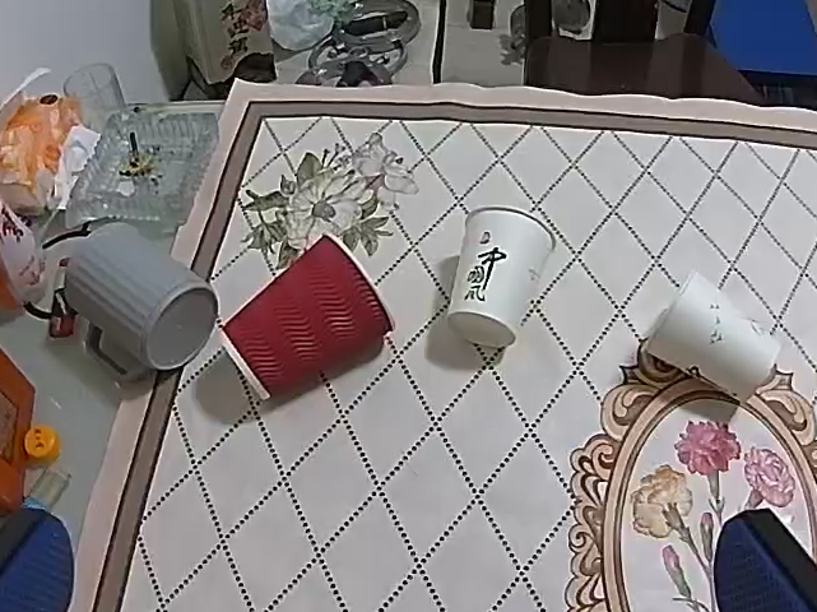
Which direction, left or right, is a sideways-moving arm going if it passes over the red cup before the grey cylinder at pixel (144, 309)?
Left
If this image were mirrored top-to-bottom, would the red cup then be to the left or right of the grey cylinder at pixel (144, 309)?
Right
